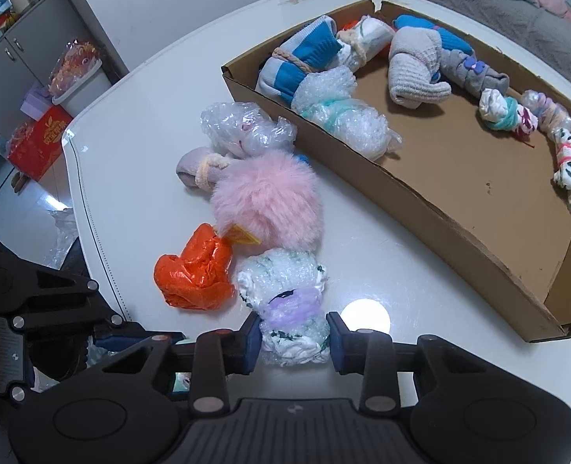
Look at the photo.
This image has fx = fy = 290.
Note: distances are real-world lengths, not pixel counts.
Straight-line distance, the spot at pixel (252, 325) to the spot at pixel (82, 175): 26.8 centimetres.
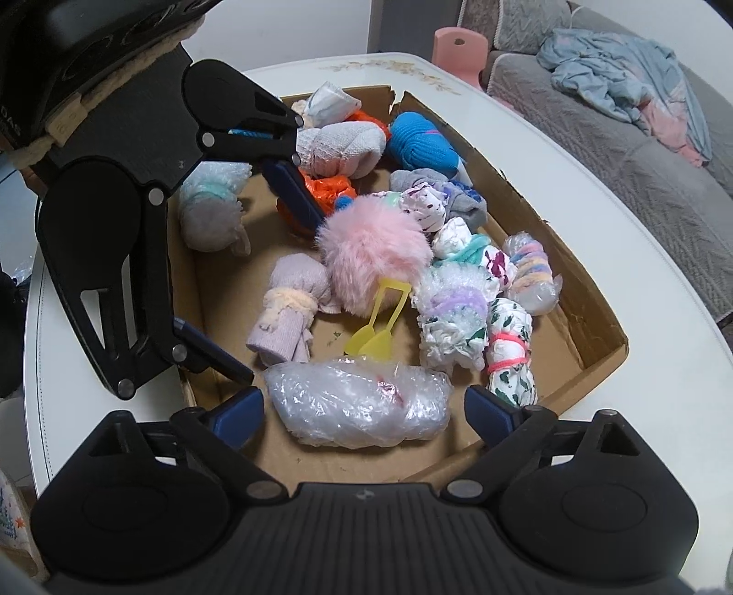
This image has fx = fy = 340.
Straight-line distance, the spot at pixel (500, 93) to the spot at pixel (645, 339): 102.2 centimetres.
